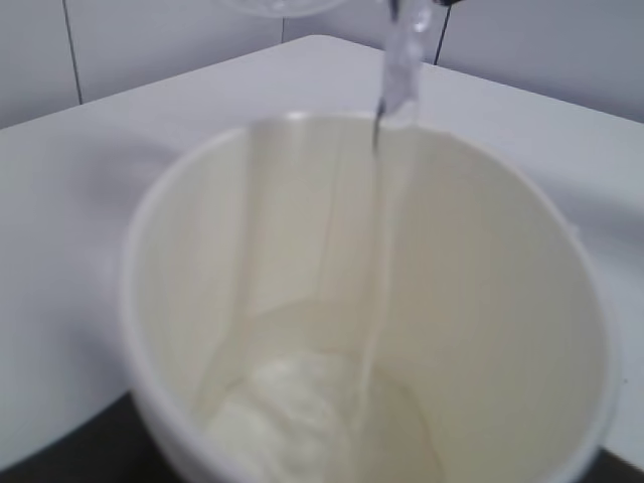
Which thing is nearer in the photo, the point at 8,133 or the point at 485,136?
the point at 8,133

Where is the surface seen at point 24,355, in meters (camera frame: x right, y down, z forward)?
(-0.122, 0.054, 0.205)

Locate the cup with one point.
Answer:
[523,303]

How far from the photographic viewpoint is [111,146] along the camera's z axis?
0.364 metres

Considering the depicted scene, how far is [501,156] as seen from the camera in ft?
1.436

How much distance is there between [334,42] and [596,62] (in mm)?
335

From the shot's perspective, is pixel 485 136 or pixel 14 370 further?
pixel 485 136

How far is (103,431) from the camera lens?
0.248 ft

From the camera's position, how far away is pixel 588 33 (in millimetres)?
567

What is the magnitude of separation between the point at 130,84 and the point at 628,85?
1.775 feet

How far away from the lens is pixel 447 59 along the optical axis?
0.655 m

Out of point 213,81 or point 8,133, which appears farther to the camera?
point 213,81

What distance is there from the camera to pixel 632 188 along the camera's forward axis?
41.2cm

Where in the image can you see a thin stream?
(397, 70)

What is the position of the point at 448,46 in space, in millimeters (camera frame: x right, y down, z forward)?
(164, -232, 647)

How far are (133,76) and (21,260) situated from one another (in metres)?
0.271

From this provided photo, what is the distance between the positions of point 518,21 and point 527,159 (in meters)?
0.247

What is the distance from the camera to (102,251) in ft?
0.871

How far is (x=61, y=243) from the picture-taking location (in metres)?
0.267
